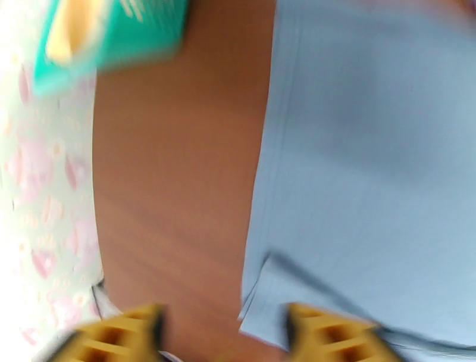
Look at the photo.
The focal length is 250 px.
* **tool tip to the teal basket at column 149, row 31 along axis:** 5.8 inches
* **fingertip distance (the cloth at column 364, row 194):** 4.6 inches
* **side offset the teal basket at column 149, row 31:** 2.6 inches left
